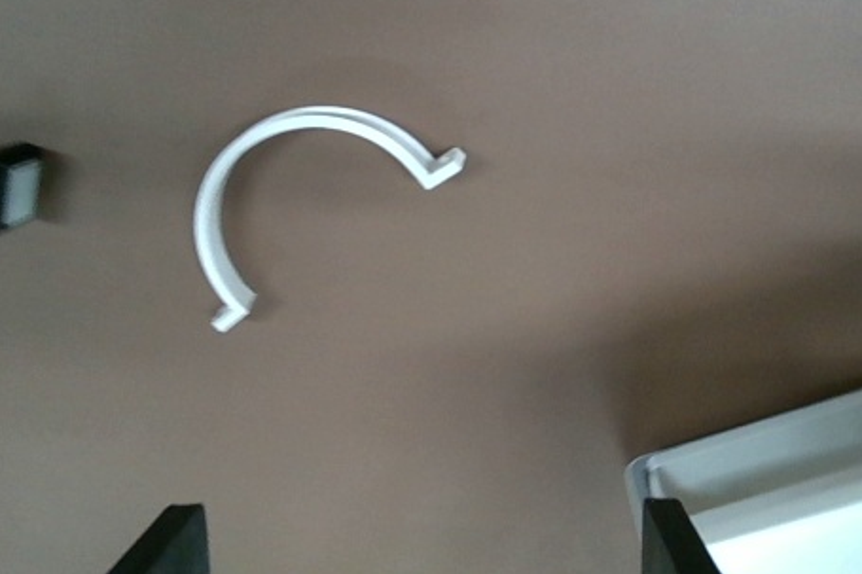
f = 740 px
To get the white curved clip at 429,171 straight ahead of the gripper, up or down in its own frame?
up
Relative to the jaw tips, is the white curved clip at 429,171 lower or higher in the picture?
higher
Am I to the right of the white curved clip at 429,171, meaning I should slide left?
yep
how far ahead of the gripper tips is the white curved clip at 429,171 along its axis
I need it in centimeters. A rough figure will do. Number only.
28
